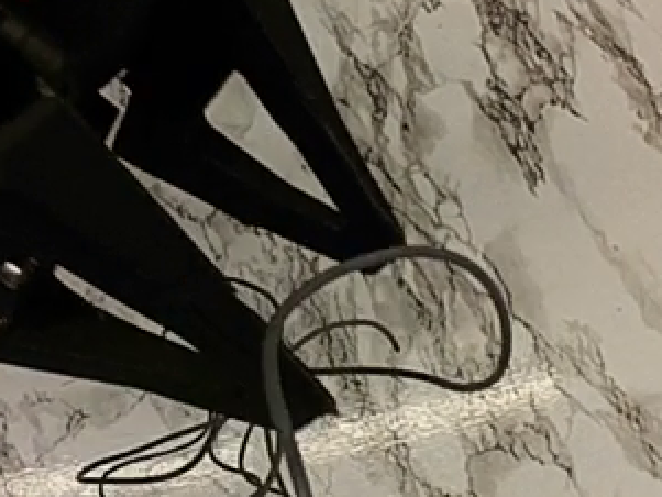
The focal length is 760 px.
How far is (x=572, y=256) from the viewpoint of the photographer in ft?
1.281

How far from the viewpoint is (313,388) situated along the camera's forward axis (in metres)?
0.141

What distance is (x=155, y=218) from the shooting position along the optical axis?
4.78 inches

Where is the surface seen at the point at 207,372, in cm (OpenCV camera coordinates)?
(-2.4, 2.4, 14.5)

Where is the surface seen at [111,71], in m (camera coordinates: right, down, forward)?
(-0.042, -0.033, 0.138)

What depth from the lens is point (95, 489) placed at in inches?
13.43

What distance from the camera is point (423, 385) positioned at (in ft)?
1.204

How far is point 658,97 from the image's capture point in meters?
0.421

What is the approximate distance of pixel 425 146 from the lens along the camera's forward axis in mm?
401

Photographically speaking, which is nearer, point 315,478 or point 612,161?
point 315,478

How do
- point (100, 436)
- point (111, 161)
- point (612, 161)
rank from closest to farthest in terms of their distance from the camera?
1. point (111, 161)
2. point (100, 436)
3. point (612, 161)

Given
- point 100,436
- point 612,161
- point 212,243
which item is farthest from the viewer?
point 612,161

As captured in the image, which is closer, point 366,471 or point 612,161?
point 366,471

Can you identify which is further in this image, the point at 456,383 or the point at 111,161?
the point at 456,383

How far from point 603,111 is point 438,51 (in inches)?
4.04

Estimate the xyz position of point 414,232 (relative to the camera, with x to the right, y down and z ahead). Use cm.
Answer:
(4.3, -0.8, 38.8)

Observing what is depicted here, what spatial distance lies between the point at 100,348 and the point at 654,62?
1.304 ft

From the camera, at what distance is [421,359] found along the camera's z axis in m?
0.371

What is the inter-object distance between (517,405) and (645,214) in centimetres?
13.0

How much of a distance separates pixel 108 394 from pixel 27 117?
0.269 meters

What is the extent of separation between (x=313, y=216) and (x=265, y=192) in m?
0.014

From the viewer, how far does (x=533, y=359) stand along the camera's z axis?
0.374 meters

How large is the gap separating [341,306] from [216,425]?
0.277 feet
